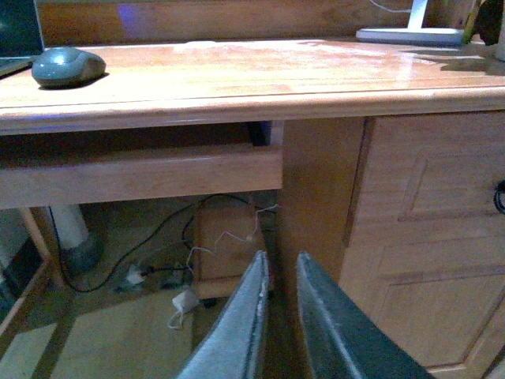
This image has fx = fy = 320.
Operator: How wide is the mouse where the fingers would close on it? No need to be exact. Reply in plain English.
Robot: Approximately 5cm.
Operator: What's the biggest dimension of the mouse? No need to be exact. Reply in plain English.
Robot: It's 8cm long.
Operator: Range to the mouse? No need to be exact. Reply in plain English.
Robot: Looks like 33cm.
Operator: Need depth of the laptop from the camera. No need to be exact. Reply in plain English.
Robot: It's 50cm away.
